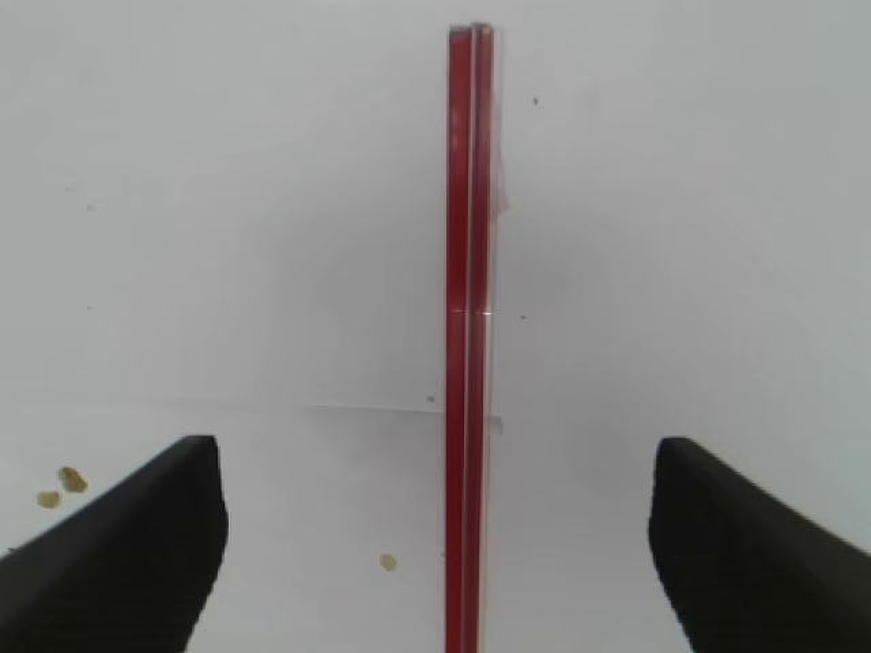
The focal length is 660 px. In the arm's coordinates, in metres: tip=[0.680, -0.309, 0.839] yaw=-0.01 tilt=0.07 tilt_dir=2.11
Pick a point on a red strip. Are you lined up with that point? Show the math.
Red strip: at (460, 37)
Spot straight below the gripper: (445, 351)
Error right in the picture ≈ 0.002 m
Error up in the picture ≈ 0.079 m
Picture right, in the arm's axes = (cos(yaw), sin(yaw)) = (cos(-0.01), sin(-0.01)) = (1.000, -0.010)
Picture up, in the arm's axes = (-sin(yaw), cos(yaw)) = (0.010, 1.000)
Move = error right × picture right + error up × picture up = 0.002 × (1.000, -0.010) + 0.079 × (0.010, 1.000) = (0.003, 0.079) m
New position = tip + move = (0.680, -0.309) + (0.003, 0.079) = (0.683, -0.230) m
Length of the move = √(0.003² + 0.079²) = 0.079 m
Lined up (within 0.02 m)? 0.079 ≥ 0.02, so no
